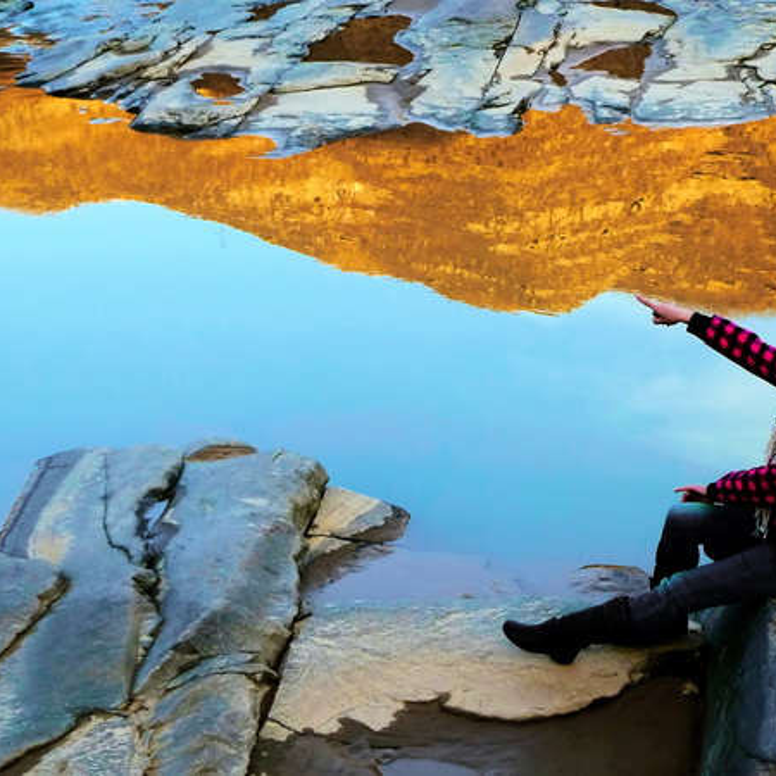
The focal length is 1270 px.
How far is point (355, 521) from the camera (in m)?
4.164
